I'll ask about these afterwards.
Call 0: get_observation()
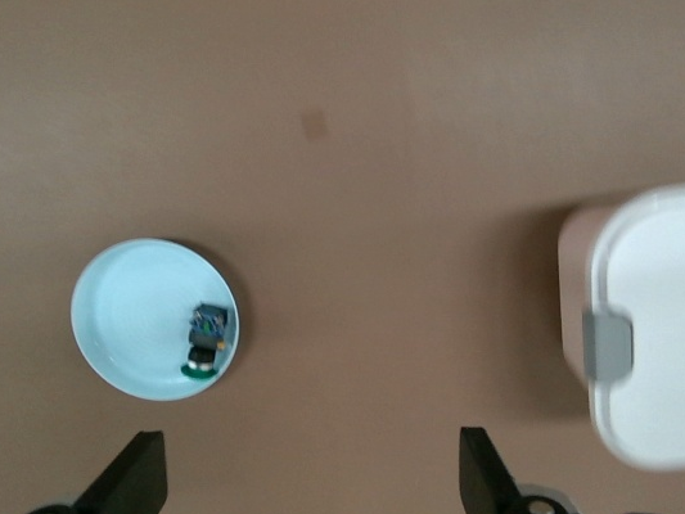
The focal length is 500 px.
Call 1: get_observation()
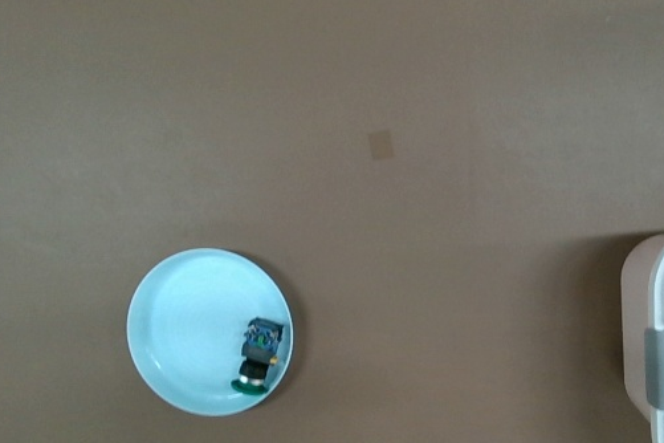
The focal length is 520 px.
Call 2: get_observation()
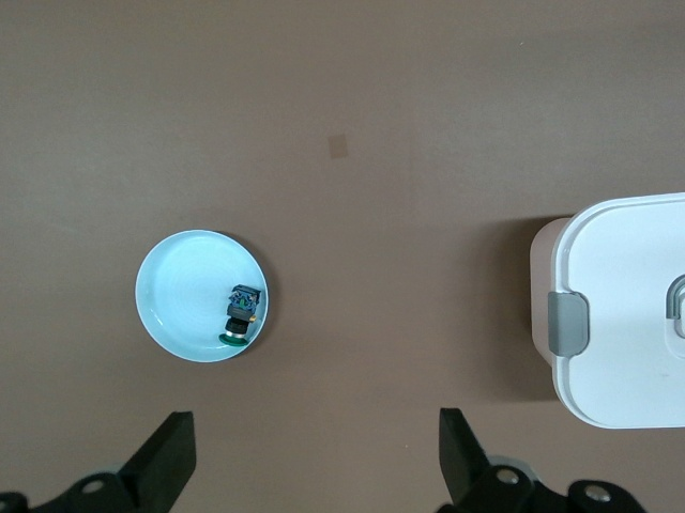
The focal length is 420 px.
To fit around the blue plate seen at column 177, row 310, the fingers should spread 0.186 m.
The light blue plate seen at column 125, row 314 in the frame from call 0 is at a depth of 0.563 m.
